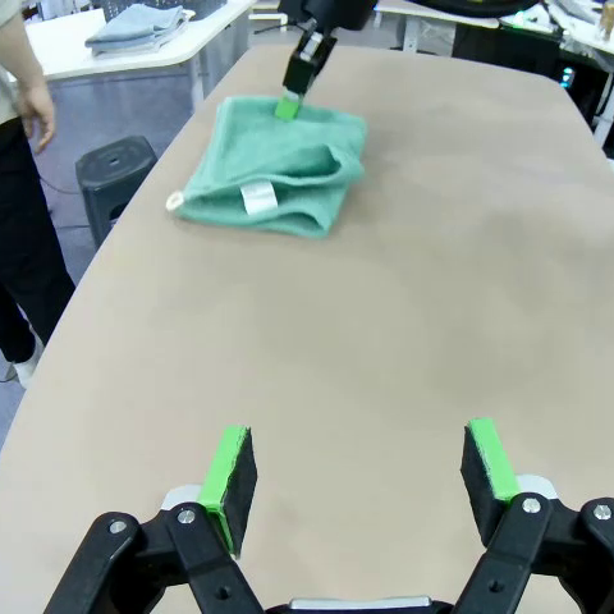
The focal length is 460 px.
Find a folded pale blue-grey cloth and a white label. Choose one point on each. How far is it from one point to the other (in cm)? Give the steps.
Folded pale blue-grey cloth: at (136, 26), depth ≈ 74.2 cm
White label: at (259, 195), depth ≈ 42.9 cm
Difference across the image ≈ 59.6 cm
Depth difference = 74.2 - 42.9 = 31.3 cm
Total distance = √(difference across the image² + depth difference²) = √(59.6² + 31.3²) = 67.3 cm
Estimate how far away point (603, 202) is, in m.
0.516
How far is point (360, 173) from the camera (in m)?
0.439
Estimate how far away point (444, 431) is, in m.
0.321
